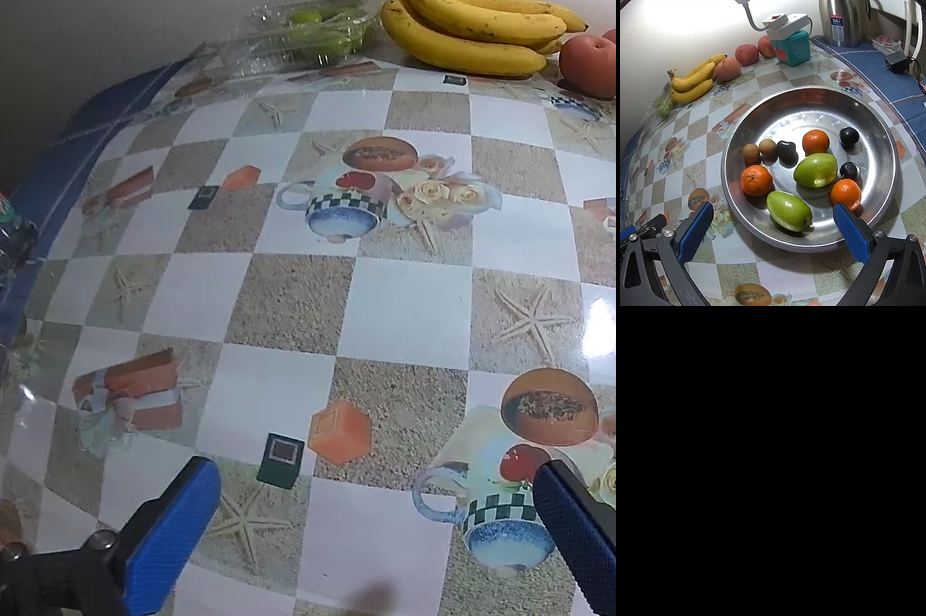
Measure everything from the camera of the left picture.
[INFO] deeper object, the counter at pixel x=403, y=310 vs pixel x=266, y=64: Pixel x=266, y=64.
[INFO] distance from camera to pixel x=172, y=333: 0.226 m.
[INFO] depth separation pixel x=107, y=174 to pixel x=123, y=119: 0.075 m.
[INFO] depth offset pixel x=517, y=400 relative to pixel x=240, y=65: -0.234 m.
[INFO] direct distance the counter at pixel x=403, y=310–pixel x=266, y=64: 0.366 m.
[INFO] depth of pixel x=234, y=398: 0.194 m.
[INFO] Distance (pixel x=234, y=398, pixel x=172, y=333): 0.064 m.
